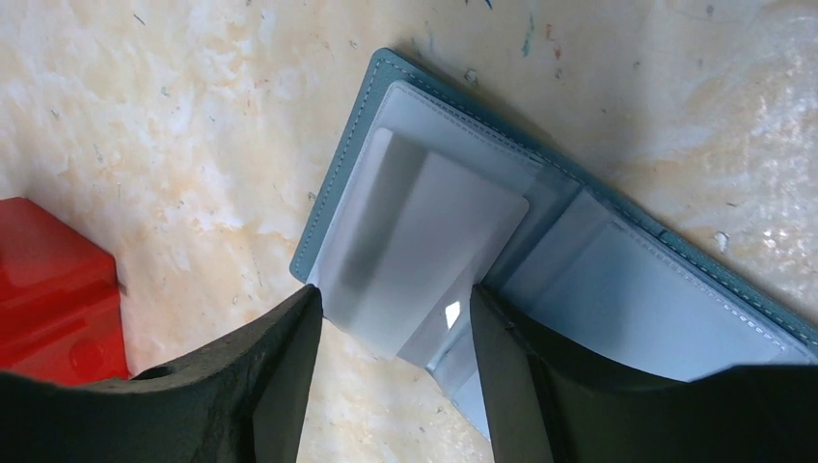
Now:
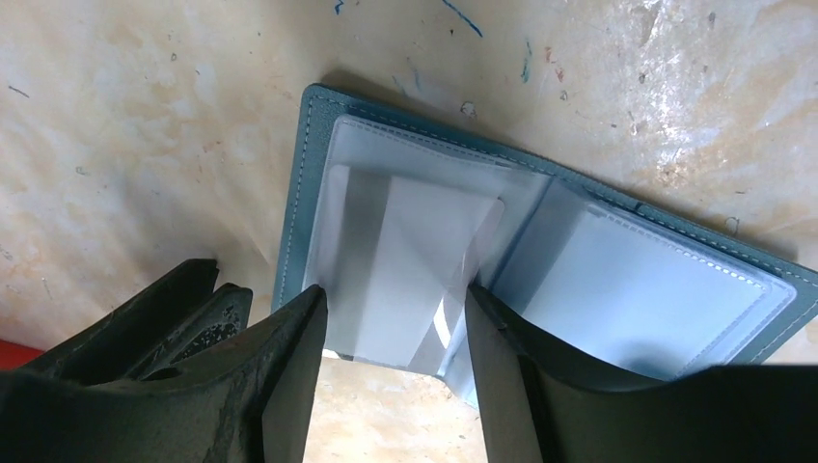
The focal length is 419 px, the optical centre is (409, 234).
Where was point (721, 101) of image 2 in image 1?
[714, 99]
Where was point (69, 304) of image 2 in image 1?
[131, 210]
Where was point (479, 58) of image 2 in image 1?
[487, 28]
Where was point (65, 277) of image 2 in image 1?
[133, 184]
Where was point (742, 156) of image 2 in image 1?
[734, 163]
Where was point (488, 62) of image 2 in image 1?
[494, 33]
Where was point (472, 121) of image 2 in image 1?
[473, 88]
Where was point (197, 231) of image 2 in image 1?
[235, 159]
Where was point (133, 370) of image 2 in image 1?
moved
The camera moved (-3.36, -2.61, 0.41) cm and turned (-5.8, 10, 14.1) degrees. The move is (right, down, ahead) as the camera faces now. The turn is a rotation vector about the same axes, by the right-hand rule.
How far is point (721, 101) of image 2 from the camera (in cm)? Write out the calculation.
Match in image 1: (714, 99)
Lens distortion: small
With the camera's turn undone = (714, 99) rotated by (5.8, -10, -14.1) degrees = (582, 7)
Parallax in x = 582 - 721 = -139 px
Pixels from centre = 582 - 409 = 173 px
Depth = (focal length * move right - pixels from centre * move ahead) / parallax = (419 * (-3.36) - 173 * 0.41) / (-139) = (-1407.84 - 70.93) / (-139) = -1478.77 / (-139) = 10.6 cm
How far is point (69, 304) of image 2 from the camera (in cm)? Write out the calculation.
Match in image 1: (131, 210)
Lens distortion: small
With the camera's turn undone = (131, 210) rotated by (5.8, -10, -14.1) degrees = (8, 250)
Parallax in x = 8 - 69 = -61 px
Pixels from centre = 8 - 409 = -401 px
Depth = (focal length * move right - pixels from centre * move ahead) / parallax = (419 * (-3.36) - (-401) * 0.41) / (-61) = (-1407.84 - (-164.41)) / (-61) = -1243.43 / (-61) = 20.4 cm
